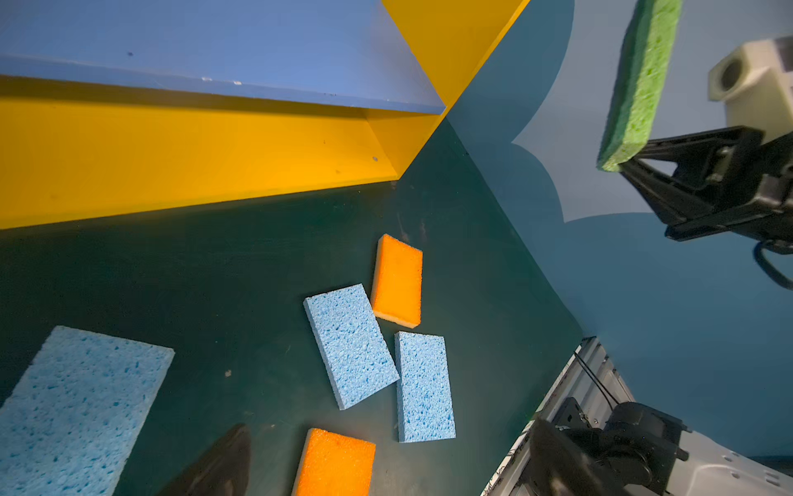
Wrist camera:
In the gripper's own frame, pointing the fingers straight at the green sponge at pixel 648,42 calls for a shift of 184 millimetres to the right and 135 millimetres up.
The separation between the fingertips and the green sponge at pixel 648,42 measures 291 millimetres.
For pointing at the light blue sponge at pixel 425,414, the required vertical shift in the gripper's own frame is down.
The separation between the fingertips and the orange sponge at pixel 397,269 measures 299 millimetres.
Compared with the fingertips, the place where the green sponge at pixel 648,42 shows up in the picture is higher.
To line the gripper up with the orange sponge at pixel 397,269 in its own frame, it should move 14 millimetres to the right and 84 millimetres down.
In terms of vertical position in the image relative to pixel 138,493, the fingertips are further up.
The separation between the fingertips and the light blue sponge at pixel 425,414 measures 264 millimetres.
